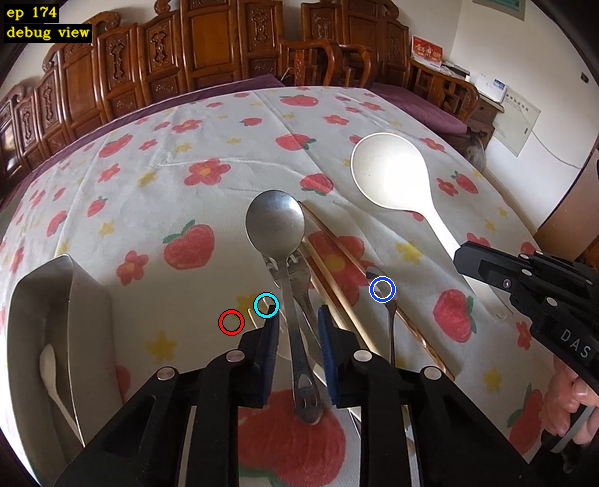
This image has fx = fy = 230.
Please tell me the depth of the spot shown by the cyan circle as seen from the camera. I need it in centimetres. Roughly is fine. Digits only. 16
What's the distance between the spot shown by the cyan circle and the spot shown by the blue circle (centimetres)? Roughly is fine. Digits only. 9
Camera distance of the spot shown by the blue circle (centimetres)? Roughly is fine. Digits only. 17
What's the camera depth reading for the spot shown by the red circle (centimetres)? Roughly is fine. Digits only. 15
